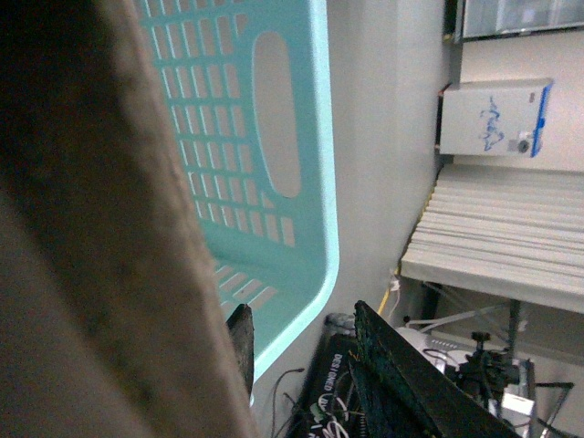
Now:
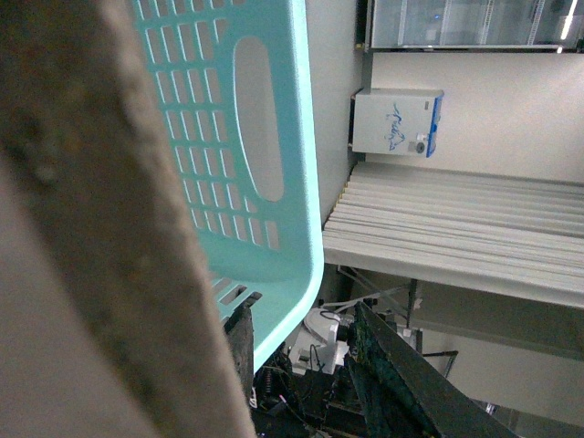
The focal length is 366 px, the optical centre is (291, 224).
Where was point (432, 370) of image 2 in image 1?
on the gripper
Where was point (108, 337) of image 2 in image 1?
on the gripper
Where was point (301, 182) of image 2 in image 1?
moved
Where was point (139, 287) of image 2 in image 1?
on the gripper
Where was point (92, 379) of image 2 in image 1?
on the gripper
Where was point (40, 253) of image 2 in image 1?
on the gripper
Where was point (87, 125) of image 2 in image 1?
on the gripper
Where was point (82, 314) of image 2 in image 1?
on the gripper
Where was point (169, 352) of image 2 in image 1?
on the gripper
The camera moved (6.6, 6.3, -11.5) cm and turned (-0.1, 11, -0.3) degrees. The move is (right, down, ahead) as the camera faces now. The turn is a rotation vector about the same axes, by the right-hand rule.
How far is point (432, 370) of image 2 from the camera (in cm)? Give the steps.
Match in image 1: it moves with the camera, so can't triangulate
Depth by eye ~ 7.0 cm
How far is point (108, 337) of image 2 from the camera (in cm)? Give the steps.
Match in image 1: it moves with the camera, so can't triangulate
Depth by eye ~ 6.4 cm
